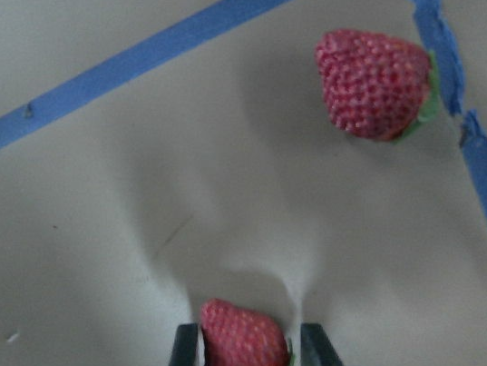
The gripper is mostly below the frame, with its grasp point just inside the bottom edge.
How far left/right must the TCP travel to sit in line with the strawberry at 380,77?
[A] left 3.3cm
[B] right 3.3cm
B
